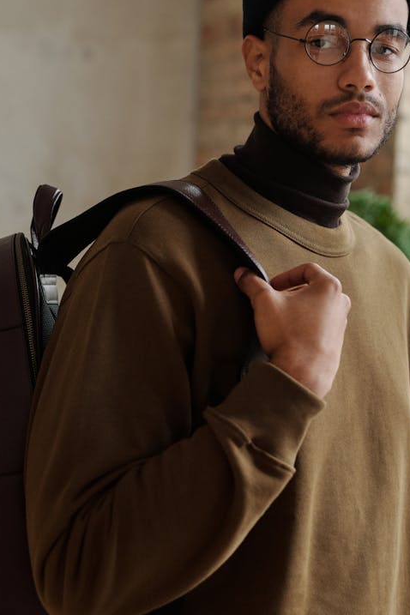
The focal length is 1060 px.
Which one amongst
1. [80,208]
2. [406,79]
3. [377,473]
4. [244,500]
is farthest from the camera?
[80,208]

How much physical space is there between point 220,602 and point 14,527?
25 centimetres

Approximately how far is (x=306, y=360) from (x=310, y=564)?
0.89ft

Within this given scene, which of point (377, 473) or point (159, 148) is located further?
point (159, 148)

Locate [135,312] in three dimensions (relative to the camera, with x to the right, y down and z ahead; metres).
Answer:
(-0.07, 0.01, 1.13)

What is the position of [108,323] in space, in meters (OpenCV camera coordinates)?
(-0.10, 0.02, 1.13)

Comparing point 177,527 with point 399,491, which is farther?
point 399,491

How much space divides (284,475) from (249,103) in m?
3.77

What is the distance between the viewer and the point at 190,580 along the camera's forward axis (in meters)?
1.09

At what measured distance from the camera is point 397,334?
1456mm

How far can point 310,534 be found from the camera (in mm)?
1226

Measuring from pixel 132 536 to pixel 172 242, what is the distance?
1.05ft

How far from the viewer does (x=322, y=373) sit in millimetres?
1135

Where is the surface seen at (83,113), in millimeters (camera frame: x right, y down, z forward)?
(-567, -906, 4940)

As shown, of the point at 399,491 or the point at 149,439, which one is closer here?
the point at 149,439

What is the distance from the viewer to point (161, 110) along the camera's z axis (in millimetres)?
5075

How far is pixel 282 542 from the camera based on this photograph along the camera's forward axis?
3.95 ft

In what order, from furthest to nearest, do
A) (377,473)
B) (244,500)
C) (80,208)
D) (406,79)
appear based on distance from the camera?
(80,208)
(406,79)
(377,473)
(244,500)

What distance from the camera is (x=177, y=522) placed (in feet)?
3.51

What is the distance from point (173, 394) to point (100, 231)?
238 millimetres

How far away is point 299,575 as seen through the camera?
3.97ft

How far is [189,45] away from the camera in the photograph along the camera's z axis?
510 cm

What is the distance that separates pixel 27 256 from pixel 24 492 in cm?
28
